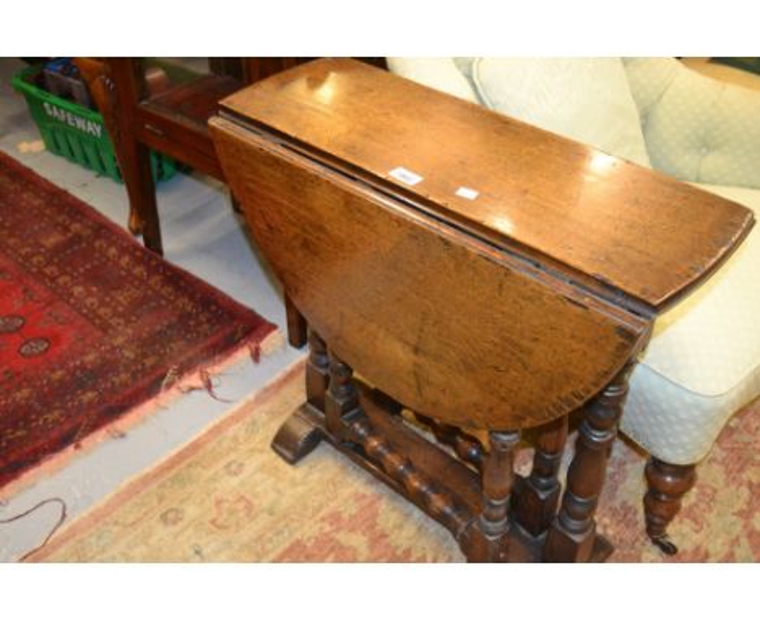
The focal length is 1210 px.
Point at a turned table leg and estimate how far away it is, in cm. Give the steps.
Pixel: (587, 476)
Edge pixels: (562, 560), (629, 364)
Apparent size = √((629 − 562)² + (560 − 364)²) = 207 px
Physical size ≈ 35.0 cm
Distance = focal length × physical size ÷ apparent size = 1210 × 35.0 ÷ 207 = 204.6 cm
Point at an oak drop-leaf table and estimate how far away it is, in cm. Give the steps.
Pixel: (460, 289)
Edge pixels: (280, 75), (611, 547)
Apparent size = √((611 − 280)² + (547 − 75)²) = 576 px
Physical size ≈ 92.7 cm
Distance = focal length × physical size ÷ apparent size = 1210 × 92.7 ÷ 576 = 194.7 cm
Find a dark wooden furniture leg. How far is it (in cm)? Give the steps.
Pixel: (133, 155)
Edge pixels: (117, 59), (150, 249)
Apparent size = √((150 − 117)² + (249 − 59)²) = 193 px
Physical size ≈ 46.2 cm
Distance = focal length × physical size ÷ apparent size = 1210 × 46.2 ÷ 193 = 289.6 cm
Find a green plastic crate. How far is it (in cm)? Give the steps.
Pixel: (78, 130)
Edge pixels: (12, 83), (164, 179)
Apparent size = √((164 − 12)² + (179 − 83)²) = 180 px
Physical size ≈ 49.7 cm
Distance = focal length × physical size ÷ apparent size = 1210 × 49.7 ÷ 180 = 334.1 cm
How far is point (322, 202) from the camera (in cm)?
196.6
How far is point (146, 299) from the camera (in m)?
2.876
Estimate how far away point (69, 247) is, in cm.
306.1
